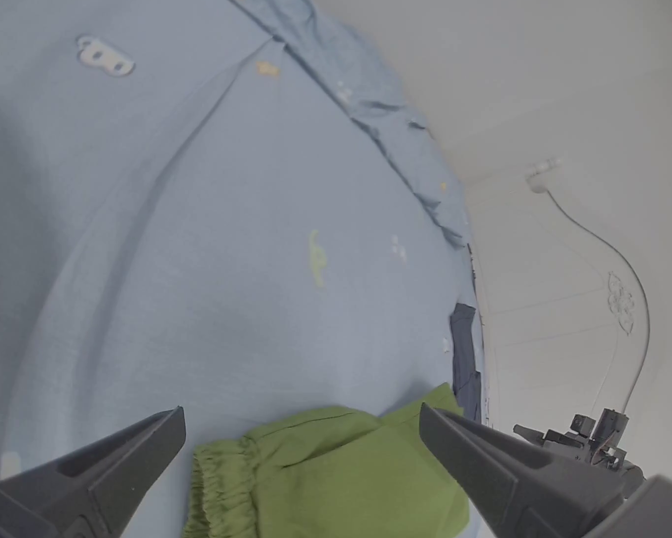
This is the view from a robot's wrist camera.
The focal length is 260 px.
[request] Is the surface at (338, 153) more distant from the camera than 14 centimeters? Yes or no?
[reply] yes
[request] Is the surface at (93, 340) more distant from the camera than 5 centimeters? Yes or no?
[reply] yes
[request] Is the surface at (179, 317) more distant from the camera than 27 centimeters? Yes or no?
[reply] no
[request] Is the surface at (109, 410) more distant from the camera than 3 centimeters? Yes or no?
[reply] yes
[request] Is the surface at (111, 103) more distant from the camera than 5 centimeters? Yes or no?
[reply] yes
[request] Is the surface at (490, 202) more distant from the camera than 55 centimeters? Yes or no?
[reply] yes
